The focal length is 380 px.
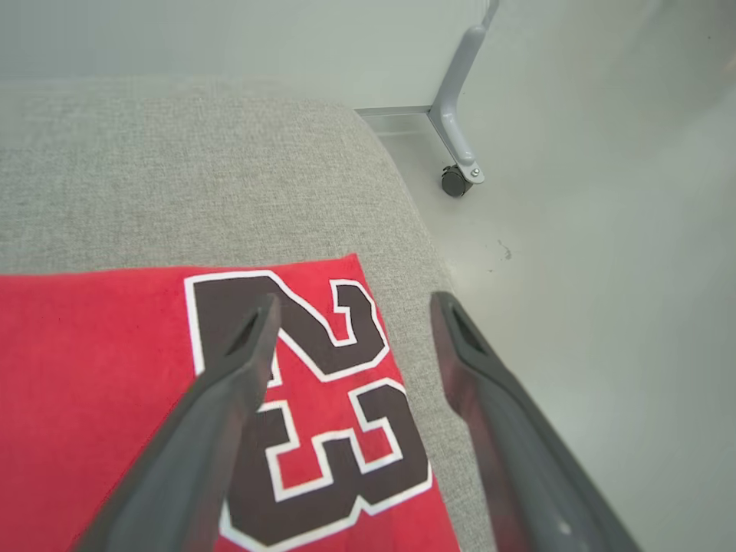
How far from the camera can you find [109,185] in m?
0.193

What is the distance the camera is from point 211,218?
0.658 feet

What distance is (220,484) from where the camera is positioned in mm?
67

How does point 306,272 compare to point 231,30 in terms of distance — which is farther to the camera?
point 231,30

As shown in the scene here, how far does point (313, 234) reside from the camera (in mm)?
216

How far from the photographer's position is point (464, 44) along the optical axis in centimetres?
69.5

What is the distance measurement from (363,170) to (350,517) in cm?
21.2

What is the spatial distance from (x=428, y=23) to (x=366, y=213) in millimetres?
556

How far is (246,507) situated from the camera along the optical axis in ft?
0.370

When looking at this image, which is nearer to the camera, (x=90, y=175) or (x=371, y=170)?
(x=90, y=175)

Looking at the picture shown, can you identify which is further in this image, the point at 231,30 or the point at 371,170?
the point at 231,30

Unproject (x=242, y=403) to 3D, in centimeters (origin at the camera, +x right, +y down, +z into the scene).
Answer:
(-2.7, 2.7, 8.0)

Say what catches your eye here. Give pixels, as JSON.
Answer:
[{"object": "grey castor leg", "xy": [460, 165]}, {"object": "pale floor", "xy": [616, 306]}, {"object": "jersey", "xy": [3, 398]}]

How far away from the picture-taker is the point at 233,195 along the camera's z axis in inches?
8.40

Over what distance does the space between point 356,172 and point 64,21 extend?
47.5 centimetres

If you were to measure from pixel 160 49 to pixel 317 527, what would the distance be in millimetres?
620

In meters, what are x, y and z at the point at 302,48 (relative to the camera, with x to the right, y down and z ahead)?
(-0.103, -0.359, 0.584)

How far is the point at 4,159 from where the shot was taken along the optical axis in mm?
183
